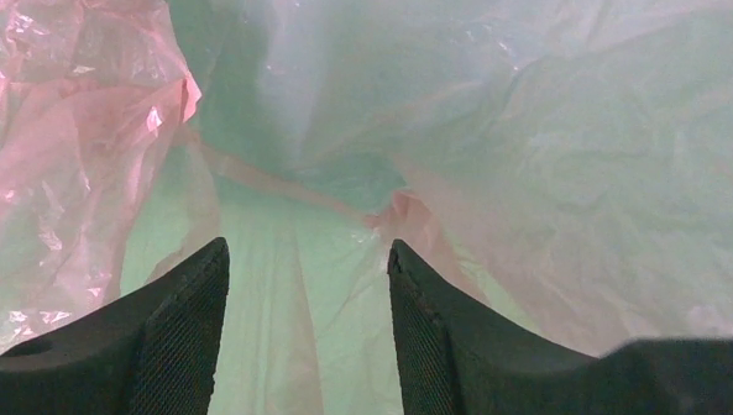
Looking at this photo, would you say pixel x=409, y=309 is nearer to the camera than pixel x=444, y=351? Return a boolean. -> false
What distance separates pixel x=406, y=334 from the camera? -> The estimated depth of pixel x=406, y=334 from the camera is 11.2 cm.
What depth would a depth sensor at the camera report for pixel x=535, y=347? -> From the lens, pixel x=535, y=347 is about 7.9 cm away.
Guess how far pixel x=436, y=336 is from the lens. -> Measured from the camera, pixel x=436, y=336 is 8.5 cm away.
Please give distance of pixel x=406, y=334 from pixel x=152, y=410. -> Taking depth into account, pixel x=406, y=334 and pixel x=152, y=410 are 5.1 cm apart.
